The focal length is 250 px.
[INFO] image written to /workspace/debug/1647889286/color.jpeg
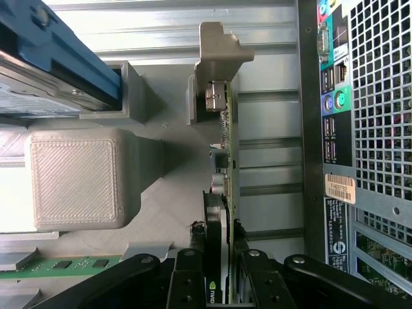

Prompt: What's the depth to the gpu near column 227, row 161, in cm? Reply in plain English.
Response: Roughly 14.3 cm.

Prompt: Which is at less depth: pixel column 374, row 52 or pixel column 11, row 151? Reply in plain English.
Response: Pixel column 374, row 52, it seems.

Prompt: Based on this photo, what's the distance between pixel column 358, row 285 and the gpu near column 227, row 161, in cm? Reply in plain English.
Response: Straight line: 8.2 cm.

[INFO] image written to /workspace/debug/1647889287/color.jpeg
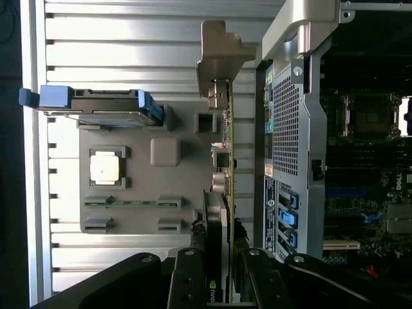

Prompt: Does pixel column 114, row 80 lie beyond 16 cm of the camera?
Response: yes

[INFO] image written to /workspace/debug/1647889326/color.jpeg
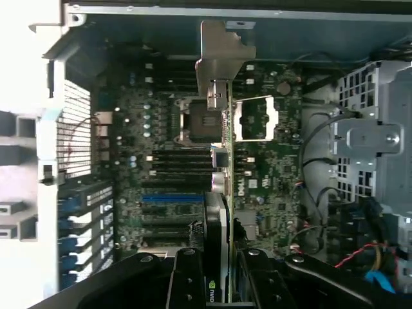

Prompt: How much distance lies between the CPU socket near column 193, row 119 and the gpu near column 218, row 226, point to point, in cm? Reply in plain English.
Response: Looks like 27.1 cm.

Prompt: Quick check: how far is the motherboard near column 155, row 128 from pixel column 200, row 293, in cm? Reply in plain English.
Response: Approximately 32.6 cm.

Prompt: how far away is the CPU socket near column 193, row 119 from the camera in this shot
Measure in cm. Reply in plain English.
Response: Somewhere near 38.2 cm.

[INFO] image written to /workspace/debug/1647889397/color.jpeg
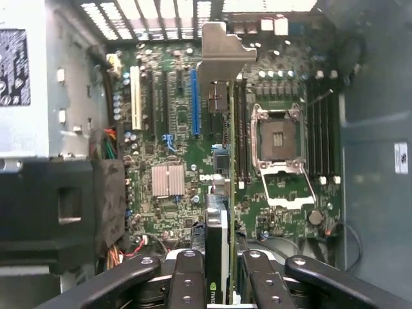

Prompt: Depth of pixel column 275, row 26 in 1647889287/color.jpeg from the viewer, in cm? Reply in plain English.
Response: Its depth is about 28.5 cm.

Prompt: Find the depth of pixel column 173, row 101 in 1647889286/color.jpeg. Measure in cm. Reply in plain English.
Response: Looks like 20.8 cm.

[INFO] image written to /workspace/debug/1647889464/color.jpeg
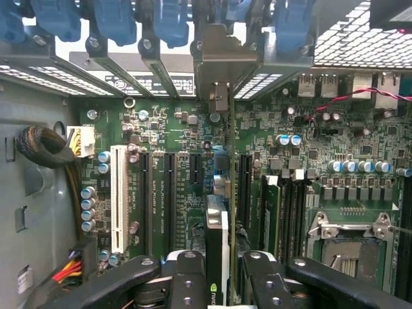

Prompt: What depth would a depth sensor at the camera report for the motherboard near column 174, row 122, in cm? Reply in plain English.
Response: Looks like 20.8 cm.

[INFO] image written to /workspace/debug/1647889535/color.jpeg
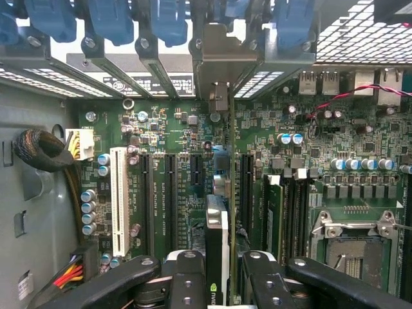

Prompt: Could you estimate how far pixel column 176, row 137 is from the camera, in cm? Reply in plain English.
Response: Around 20.6 cm.

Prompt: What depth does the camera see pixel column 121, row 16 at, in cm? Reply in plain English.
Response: The camera is 8.1 cm from pixel column 121, row 16.

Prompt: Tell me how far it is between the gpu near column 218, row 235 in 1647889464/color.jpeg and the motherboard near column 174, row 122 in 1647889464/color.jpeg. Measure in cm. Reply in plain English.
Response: Just about 11.3 cm.

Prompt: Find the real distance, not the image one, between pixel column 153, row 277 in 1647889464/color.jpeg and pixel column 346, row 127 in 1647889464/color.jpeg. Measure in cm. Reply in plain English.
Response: Just about 19.3 cm.

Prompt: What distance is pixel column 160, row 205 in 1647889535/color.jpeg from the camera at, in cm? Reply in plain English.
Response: It's roughly 21.0 cm from the lens.

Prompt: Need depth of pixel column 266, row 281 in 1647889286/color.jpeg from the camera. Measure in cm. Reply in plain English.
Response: 8.4 cm from the camera.

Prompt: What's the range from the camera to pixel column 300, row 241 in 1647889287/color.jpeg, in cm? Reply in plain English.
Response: It's roughly 25.3 cm from the lens.

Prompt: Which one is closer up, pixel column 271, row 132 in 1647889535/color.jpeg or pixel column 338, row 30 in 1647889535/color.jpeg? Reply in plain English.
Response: That would be pixel column 338, row 30 in 1647889535/color.jpeg.

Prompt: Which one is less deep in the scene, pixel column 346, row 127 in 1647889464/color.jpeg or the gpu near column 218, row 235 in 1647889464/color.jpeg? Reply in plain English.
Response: The gpu near column 218, row 235 in 1647889464/color.jpeg.

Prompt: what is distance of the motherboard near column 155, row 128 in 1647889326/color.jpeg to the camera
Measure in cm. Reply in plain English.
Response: Maybe 38.2 cm.

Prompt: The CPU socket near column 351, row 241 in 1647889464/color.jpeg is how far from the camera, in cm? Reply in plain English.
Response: About 21.8 cm from the camera.

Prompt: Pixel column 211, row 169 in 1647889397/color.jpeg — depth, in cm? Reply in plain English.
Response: About 35.7 cm.

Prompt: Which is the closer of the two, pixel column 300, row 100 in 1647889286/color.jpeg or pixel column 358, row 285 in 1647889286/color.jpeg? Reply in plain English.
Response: It looks like pixel column 358, row 285 in 1647889286/color.jpeg is nearer.

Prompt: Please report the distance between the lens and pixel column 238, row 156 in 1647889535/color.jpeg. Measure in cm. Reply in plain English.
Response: I'd estimate 20.7 cm.

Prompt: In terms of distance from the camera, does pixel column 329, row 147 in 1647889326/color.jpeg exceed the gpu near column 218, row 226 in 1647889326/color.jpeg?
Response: yes

